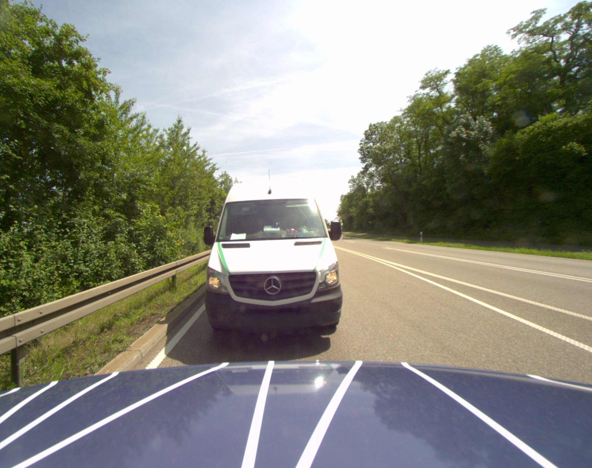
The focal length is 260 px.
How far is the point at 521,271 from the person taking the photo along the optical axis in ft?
31.0

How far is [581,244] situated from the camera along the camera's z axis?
18.0 metres

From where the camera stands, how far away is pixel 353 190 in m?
70.2

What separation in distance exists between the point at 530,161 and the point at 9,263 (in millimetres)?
28481

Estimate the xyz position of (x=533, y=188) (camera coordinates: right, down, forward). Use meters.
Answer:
(21.10, -4.08, 25.41)

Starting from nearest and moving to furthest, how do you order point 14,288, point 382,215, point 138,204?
point 14,288 → point 138,204 → point 382,215

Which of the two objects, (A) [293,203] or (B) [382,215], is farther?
(B) [382,215]

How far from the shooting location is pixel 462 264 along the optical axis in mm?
11364

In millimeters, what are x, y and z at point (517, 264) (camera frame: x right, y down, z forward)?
(8562, 1169, 11060)

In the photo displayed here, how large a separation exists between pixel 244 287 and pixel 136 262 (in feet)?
22.6

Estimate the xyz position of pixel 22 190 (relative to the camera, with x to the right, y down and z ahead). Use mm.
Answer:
(-5696, -905, 4853)

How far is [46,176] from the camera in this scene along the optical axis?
5.47 m

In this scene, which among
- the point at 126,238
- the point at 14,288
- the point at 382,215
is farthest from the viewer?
the point at 382,215

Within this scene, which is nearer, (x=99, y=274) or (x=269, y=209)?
(x=269, y=209)

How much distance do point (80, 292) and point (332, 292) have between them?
624cm

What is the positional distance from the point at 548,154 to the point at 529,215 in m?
5.76

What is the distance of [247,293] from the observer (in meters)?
3.19

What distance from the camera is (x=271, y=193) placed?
4.85 meters

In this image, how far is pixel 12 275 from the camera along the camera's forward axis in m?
4.34

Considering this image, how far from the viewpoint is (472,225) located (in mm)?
29400

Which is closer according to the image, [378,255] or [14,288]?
[14,288]

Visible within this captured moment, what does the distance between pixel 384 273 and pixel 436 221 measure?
95.0ft

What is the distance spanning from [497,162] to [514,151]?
1269 millimetres
